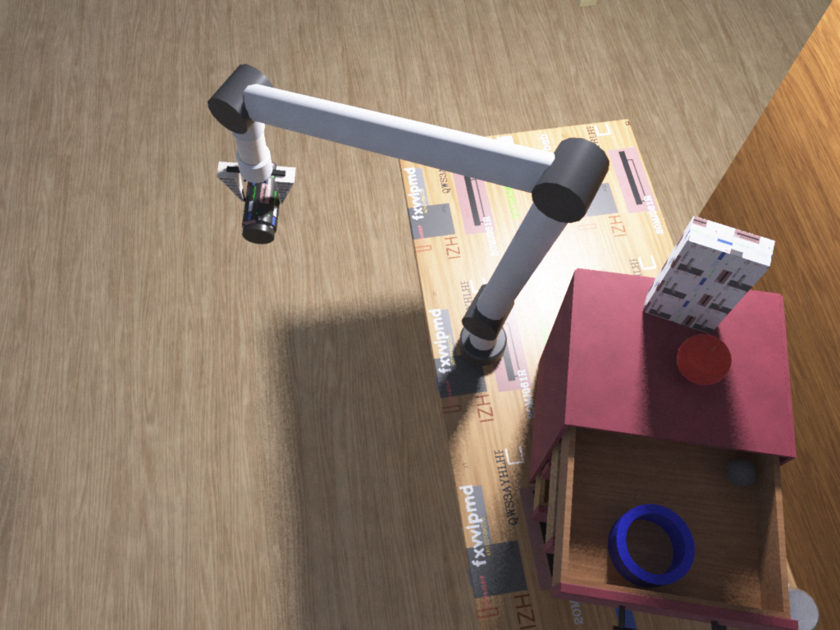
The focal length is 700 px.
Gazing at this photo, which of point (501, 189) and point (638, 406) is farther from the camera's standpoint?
point (501, 189)

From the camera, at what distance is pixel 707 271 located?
34.43 inches

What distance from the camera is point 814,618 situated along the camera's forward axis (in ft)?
3.442

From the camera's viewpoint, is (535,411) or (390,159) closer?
(535,411)

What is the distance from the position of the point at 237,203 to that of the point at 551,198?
1861 mm

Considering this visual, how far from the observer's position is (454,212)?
1.518 meters

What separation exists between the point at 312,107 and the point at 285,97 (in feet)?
0.171

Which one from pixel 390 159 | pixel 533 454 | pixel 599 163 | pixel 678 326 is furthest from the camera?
pixel 390 159

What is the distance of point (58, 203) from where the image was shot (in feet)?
8.188

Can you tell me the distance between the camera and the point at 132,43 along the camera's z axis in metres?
2.837

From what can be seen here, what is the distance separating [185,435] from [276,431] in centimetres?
27.5

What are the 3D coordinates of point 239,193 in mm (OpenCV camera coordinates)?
(-334, -225, 1295)

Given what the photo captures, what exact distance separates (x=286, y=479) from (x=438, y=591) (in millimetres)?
540

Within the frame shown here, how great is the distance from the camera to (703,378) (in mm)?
920

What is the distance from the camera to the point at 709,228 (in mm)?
845

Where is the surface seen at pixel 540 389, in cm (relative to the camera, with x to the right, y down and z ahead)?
(21.9, 13.4, 126.8)

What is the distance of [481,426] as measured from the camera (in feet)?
4.290
